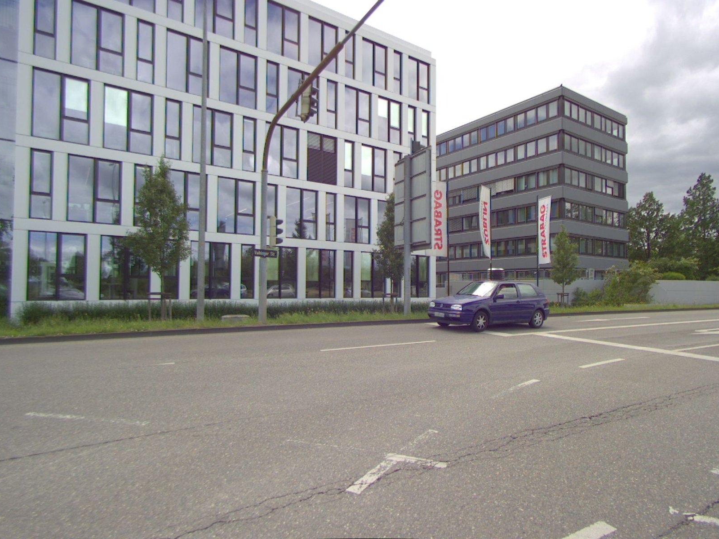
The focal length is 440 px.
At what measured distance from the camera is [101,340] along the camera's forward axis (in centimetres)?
915

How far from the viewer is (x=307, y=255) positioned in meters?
33.2

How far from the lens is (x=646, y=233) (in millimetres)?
74494

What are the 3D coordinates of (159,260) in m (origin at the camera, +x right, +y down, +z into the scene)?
(-7.93, -0.33, 17.81)

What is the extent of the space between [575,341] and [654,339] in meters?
2.16

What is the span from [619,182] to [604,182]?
3992mm

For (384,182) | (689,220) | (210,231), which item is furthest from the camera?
(689,220)

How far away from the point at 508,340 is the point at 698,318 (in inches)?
424

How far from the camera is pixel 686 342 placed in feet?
32.4

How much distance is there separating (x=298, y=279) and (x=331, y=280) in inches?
101

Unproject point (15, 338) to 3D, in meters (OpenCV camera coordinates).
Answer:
(-6.92, 1.34, 9.09)

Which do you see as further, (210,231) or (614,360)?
(210,231)

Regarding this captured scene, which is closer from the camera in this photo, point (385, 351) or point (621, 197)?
point (385, 351)

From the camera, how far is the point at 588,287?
110ft

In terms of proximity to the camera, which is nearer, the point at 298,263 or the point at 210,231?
the point at 210,231

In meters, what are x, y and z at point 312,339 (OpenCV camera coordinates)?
(-1.02, 1.47, 9.66)

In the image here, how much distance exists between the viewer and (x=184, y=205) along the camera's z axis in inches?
733

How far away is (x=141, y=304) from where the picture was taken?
21197mm

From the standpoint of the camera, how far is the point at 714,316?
1677 cm

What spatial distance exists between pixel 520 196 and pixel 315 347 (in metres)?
44.0

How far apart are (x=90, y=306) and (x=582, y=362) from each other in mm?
20263

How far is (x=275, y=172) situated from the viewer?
86.3 feet

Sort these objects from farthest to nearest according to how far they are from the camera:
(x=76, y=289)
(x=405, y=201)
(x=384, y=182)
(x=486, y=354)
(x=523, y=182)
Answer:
(x=523, y=182) > (x=384, y=182) > (x=76, y=289) > (x=405, y=201) > (x=486, y=354)
